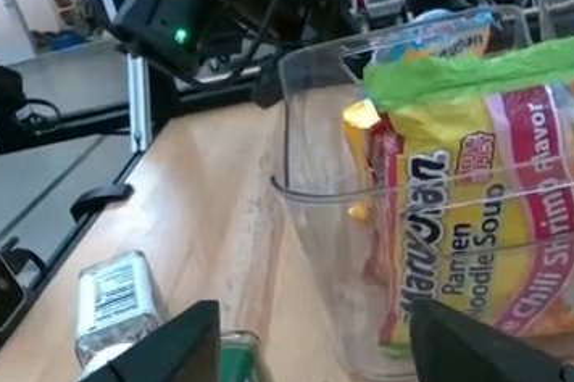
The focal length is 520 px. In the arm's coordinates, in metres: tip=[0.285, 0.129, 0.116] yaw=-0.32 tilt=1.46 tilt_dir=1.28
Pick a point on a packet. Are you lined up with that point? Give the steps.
Packet: pixel (542, 161)
Going straight down, the gripper lands: below the picture
Offset right in the picture ≈ 0.080 m
Offset up in the picture ≈ 0.071 m
Picture right, in the arm's axes = (cos(yaw), sin(yaw)) = (cos(-0.32), sin(-0.32)) = (0.949, -0.315)
Picture up, in the arm's axes = (-sin(yaw), cos(yaw)) = (0.315, 0.949)
Move = offset right * picture right + offset up * picture up = 0.080 * (0.949, -0.315) + 0.071 * (0.315, 0.949) = (0.098, 0.042) m
Target = tip + move = (0.285, 0.129) + (0.098, 0.042) = (0.383, 0.171) m
Length of the move = sqrt(0.098^2 + 0.042^2) = 0.107 m
Lined up (within 0.02 m)? 0.107 >= 0.02, so no
